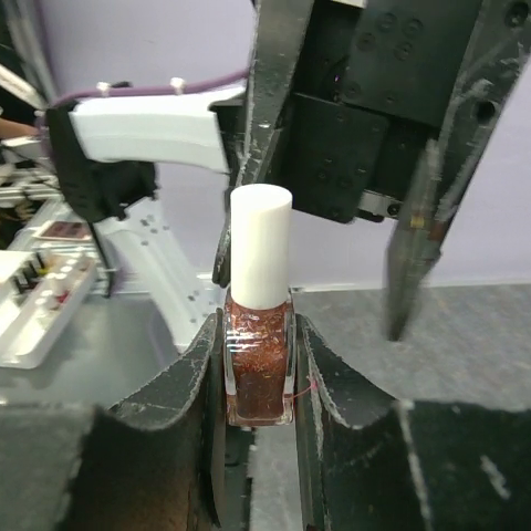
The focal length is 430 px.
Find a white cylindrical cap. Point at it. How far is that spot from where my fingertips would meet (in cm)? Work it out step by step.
Where the fingertips would meet: at (263, 326), depth ≈ 14.9 cm
White cylindrical cap: at (260, 207), depth ≈ 10.4 cm
Ahead = object depth - fingertip depth = 10.4 - 14.9 = -4.5 cm
Right of the fingertips ≈ 0.0 cm
Down from the fingertips ≈ -3.5 cm
Distance = √(ahead² + right² + down²) = √((-4.5)² + 0.0² + (-3.5)²) = 5.7 cm
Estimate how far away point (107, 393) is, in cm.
67.3
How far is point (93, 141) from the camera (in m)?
0.400
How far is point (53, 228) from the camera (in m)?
1.046
